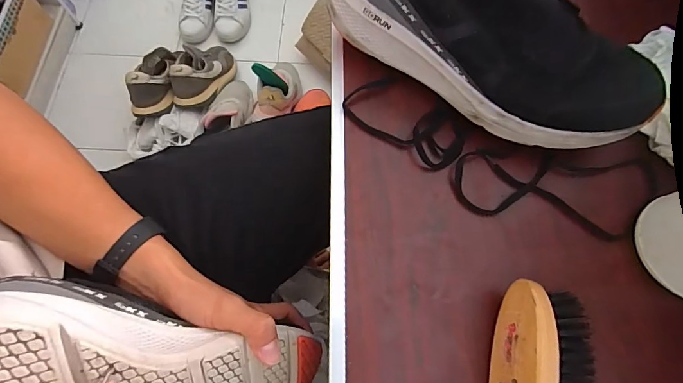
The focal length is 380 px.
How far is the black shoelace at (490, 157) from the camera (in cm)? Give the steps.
Edge pixels: (346, 95), (654, 196)
Real size ≈ 27.1 cm
Size in the image = sqrt((654 - 346)^2 + (196 - 95)^2) = 324 px
Distance from the camera = focal length * real size / size in the image = 380 * 27.1 / 324 = 31.8 cm
